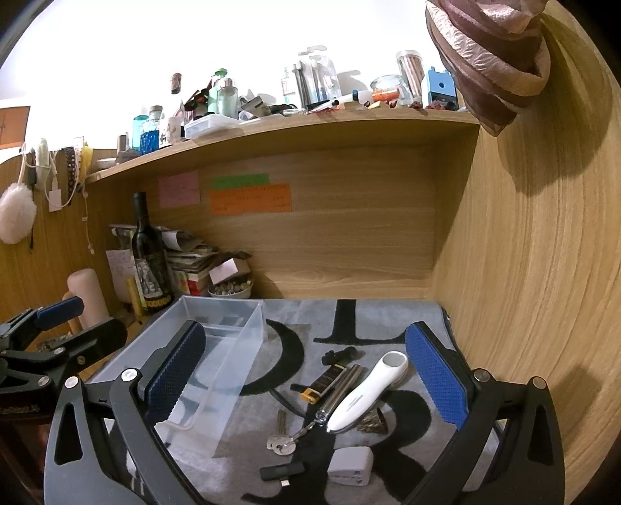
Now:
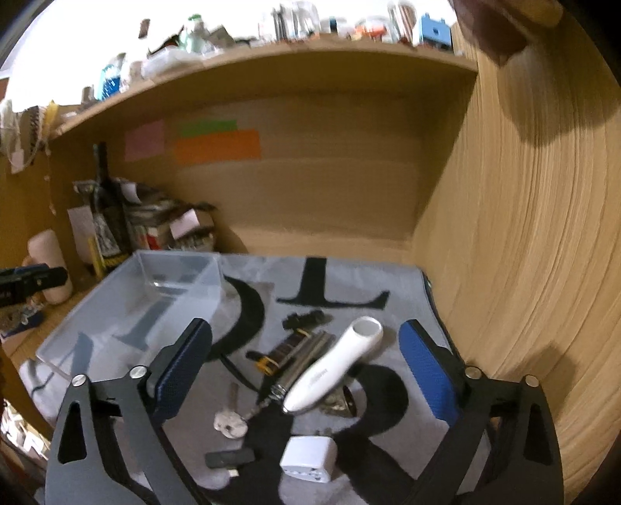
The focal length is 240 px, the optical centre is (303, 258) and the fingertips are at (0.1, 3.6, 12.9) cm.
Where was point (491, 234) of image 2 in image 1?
[496, 270]
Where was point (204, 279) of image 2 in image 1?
[247, 322]
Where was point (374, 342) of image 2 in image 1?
[401, 371]
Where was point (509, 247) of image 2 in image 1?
[511, 280]
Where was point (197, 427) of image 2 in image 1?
[251, 448]
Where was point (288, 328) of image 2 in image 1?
[327, 364]
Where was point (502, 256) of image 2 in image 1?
[506, 288]
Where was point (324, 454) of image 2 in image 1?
[364, 459]
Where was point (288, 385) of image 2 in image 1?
[329, 410]
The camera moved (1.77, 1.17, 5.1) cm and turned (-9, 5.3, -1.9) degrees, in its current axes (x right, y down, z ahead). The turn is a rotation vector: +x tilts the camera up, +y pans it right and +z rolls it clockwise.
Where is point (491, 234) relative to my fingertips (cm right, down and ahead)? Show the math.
Match in image 1: (496, 270)
Lens distortion: too large to triangulate
Depth by eye ≈ 19.4 cm
Right of the camera ≈ 19.6 cm
Down from the camera ≈ -2.5 cm
Offset = (right, down, depth) - fingertips = (19.6, -2.5, 19.4) - (0.1, 3.6, 12.9) = (19.5, -6.1, 6.5) cm
Between the fingers? no
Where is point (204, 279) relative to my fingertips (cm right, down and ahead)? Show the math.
Match in image 1: (247, 322)
Lens distortion: too large to triangulate
Depth by eye ≈ 31.8 cm
Right of the camera ≈ -14.0 cm
Down from the camera ≈ 2.9 cm
Offset = (right, down, depth) - fingertips = (-14.0, 2.9, 31.8) - (0.1, 3.6, 12.9) = (-14.1, -0.7, 18.9) cm
Between the fingers? no
